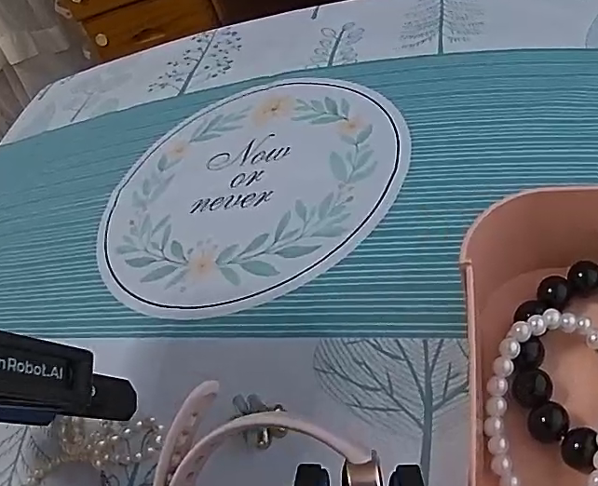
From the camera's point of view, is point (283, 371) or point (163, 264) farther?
point (163, 264)

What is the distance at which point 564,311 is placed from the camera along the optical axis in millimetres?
216

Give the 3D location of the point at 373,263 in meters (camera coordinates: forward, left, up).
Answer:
(0.271, -0.036, -0.010)

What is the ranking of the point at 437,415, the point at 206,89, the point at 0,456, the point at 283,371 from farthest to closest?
1. the point at 206,89
2. the point at 0,456
3. the point at 283,371
4. the point at 437,415

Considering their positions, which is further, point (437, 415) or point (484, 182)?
point (484, 182)

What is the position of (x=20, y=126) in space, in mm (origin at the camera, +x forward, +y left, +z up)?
(565, 303, 138)

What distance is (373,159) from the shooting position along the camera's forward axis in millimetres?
322

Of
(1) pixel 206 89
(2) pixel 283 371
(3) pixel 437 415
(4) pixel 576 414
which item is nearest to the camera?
(4) pixel 576 414

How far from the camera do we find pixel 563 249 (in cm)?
22.0

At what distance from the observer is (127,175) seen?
403mm

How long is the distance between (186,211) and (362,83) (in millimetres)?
146

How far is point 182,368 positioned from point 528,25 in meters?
0.334

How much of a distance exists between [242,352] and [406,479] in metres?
0.168

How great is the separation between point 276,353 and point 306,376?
0.068 ft

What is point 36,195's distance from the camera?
0.441m

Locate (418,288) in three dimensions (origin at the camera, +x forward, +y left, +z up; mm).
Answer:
(253, -54, -20)

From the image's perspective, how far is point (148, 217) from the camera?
358 millimetres

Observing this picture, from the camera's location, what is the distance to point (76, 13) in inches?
44.19

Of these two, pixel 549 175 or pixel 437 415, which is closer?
pixel 437 415

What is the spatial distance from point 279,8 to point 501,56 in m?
0.760

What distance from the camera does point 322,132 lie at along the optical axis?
1.165 feet

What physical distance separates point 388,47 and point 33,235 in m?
0.297

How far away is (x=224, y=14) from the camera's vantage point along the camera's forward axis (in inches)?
41.96
